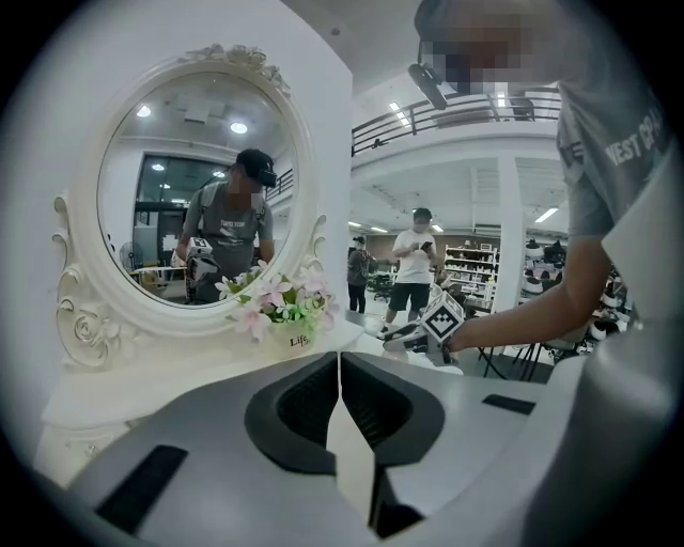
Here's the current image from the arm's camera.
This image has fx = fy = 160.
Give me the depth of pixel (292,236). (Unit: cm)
From the viewpoint of this photo, pixel (292,236) is 39.5 cm away.

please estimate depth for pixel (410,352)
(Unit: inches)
Along the camera's viewing axis, pixel (410,352) is 14.7 in out.

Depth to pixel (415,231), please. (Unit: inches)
Pixel (415,231) is at a depth of 73.1 in.

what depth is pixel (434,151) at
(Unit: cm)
The distance from the camera to pixel (434,151) is 169.0 cm.

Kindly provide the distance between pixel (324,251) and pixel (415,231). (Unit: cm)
The vector from pixel (324,251) to pixel (415,231) has a length of 173.3 cm.

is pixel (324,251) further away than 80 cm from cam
No.

